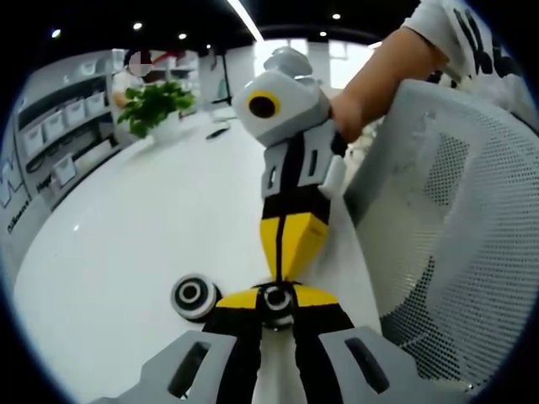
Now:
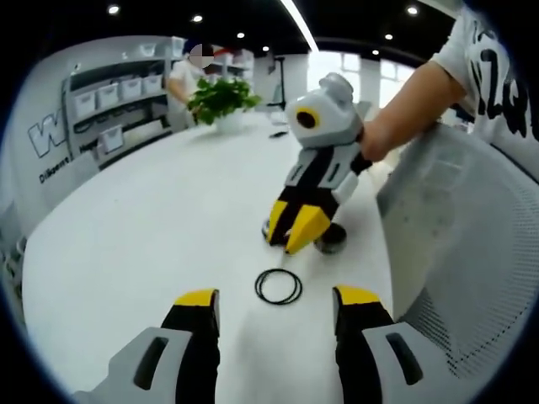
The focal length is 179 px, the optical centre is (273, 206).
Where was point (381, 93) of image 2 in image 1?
[332, 73]
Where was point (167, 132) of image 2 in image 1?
[115, 152]
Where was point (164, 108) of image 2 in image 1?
[110, 127]
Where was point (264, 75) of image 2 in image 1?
[208, 72]
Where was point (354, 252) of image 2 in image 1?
hidden
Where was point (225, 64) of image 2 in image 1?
[168, 68]
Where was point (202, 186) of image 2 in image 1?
[122, 225]
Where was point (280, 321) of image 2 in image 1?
out of view
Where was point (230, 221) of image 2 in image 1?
[143, 281]
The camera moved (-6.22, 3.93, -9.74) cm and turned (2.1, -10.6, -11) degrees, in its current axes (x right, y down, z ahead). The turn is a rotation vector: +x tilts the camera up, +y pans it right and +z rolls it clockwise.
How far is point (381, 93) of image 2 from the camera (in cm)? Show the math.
Match in image 1: (332, 73)
Lens distortion: too large to triangulate
Depth ≈ 344.4 cm
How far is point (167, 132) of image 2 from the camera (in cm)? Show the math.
Match in image 1: (115, 152)
Lens distortion: too large to triangulate
Depth ≈ 212.8 cm
